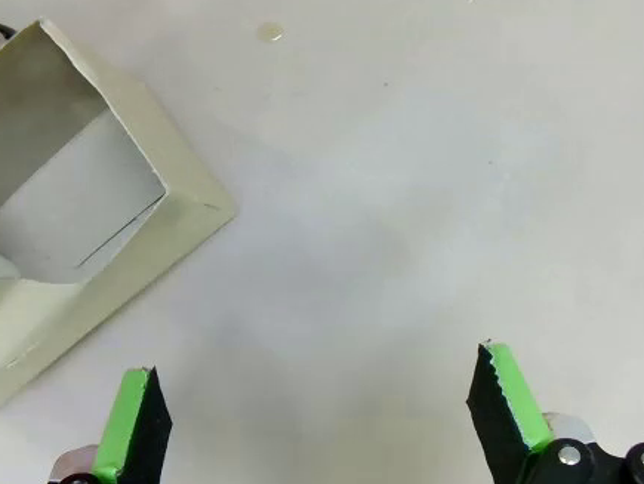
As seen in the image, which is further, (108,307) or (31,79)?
(108,307)

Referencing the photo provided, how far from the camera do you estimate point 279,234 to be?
244mm

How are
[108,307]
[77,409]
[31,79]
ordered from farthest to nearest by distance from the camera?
[77,409] → [108,307] → [31,79]

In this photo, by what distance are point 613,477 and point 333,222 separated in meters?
0.172

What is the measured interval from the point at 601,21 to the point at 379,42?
0.395 ft

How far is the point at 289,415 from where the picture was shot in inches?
9.40

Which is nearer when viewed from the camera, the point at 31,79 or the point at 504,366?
the point at 504,366

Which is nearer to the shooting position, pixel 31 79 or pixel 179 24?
pixel 31 79

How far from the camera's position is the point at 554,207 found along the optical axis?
23.5cm

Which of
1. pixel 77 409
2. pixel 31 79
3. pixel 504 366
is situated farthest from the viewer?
pixel 77 409

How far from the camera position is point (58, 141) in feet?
0.810

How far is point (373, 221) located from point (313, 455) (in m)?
0.112

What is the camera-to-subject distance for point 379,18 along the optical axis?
246mm

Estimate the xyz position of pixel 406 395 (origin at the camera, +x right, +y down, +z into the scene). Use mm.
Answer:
(39, 70, 236)

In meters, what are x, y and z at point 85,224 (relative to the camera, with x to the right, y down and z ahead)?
(-0.118, -0.009, 0.251)

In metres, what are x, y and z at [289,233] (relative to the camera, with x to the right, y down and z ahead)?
(-0.015, -0.004, 0.244)

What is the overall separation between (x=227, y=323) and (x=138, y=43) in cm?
15.0

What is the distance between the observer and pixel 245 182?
9.71 inches

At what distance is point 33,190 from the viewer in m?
0.255

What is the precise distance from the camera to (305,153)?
0.245 m

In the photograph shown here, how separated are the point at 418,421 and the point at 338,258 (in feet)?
0.274

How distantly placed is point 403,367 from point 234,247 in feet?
0.310

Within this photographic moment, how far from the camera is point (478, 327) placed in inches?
9.25
